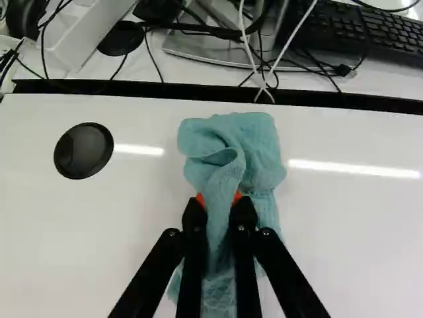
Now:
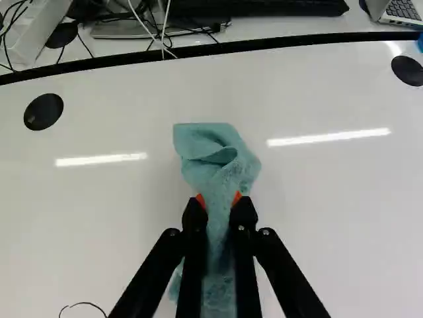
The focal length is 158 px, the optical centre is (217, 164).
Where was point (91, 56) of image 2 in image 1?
[161, 80]
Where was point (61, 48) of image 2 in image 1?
[122, 58]
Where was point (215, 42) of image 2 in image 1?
[336, 89]
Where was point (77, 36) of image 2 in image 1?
[144, 45]
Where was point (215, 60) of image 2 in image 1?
[335, 118]
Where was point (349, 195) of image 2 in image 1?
out of view
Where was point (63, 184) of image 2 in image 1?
[99, 285]
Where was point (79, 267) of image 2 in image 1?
out of view
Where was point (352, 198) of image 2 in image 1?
out of view
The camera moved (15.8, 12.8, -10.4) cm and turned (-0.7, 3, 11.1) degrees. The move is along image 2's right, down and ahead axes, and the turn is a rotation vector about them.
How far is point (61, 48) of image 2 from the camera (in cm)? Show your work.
Match in image 1: (122, 58)
Lens distortion: too large to triangulate
Depth by eye ≈ 36.2 cm
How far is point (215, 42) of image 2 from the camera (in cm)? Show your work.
Match in image 1: (336, 89)
Lens distortion: small
With the camera's turn undone = (336, 89) rotated by (0.7, -3, -11.1) degrees = (308, 69)
Disparity in x = 308 - 215 = 93 px
Pixels from centre = 308 - 217 = 91 px
Depth = (focal length × move right - pixels from centre × move ahead) / disparity = (158 × 15.8 - 91 × (-10.4)) / 93 = (2496.4 - (-946.4)) / 93 = 3442.8 / 93 = 37.0 cm
